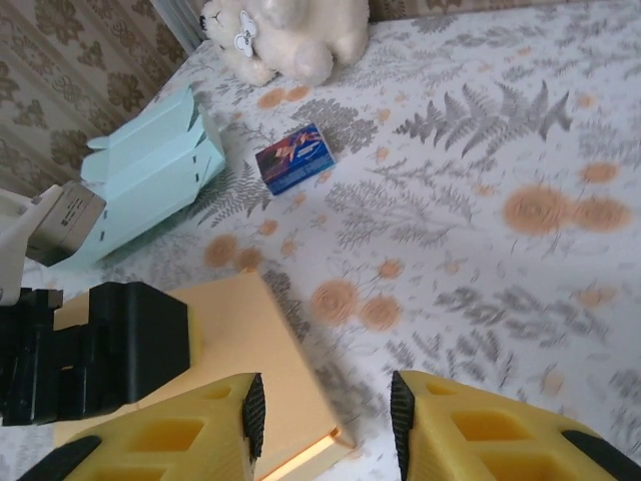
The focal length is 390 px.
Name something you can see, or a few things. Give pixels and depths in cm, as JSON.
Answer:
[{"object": "box", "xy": [250, 351], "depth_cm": 26.3}]

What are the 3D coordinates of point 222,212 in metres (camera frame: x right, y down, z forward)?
(-0.113, -0.030, 0.438)

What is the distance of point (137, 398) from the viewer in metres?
0.187

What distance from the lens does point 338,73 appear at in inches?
19.70

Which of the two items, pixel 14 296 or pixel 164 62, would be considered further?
pixel 164 62

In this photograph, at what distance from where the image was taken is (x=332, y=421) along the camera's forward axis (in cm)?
23.2

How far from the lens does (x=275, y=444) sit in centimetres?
23.0

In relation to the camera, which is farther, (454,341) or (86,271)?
(86,271)

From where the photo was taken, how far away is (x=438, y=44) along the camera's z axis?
456 mm

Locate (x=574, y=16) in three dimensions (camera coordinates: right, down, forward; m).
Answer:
(0.258, -0.229, 0.397)

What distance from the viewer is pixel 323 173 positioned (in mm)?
410

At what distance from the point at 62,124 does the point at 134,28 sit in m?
0.218

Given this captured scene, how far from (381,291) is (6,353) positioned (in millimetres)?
234

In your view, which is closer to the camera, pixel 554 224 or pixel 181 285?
pixel 554 224

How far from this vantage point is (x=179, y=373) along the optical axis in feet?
0.694

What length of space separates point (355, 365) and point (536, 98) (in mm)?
291

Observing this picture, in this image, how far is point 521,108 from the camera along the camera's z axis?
358 millimetres

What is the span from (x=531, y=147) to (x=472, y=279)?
0.134 meters
